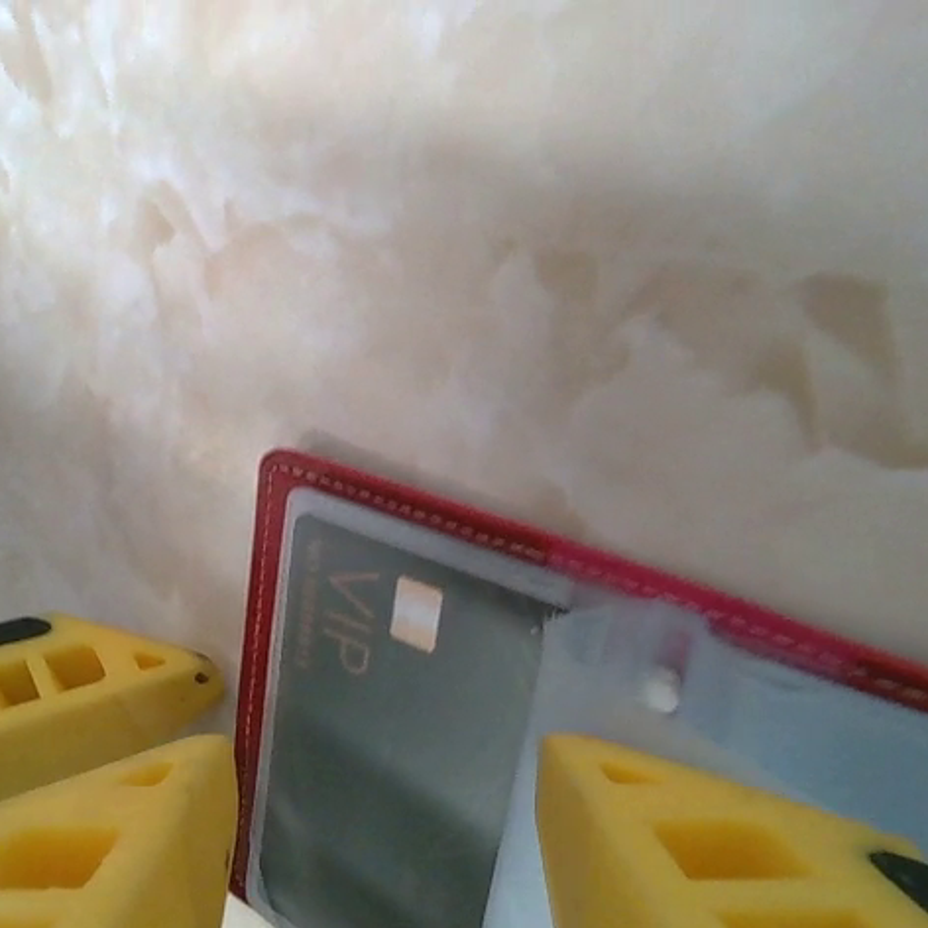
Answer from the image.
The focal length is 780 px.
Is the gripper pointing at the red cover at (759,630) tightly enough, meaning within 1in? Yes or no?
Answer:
no
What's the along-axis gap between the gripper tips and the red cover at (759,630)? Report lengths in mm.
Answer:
approx. 13mm
